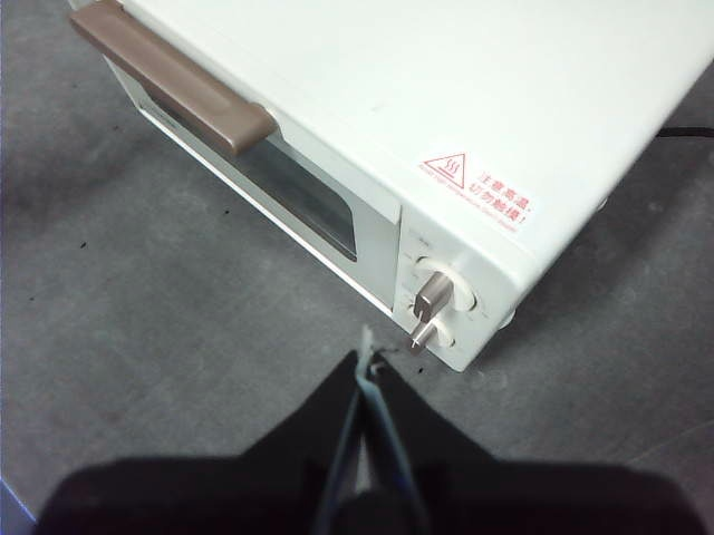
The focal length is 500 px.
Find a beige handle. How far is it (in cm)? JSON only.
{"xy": [234, 123], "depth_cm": 24.8}
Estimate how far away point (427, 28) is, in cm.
25.2
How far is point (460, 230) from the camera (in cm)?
20.9
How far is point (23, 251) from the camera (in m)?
0.427
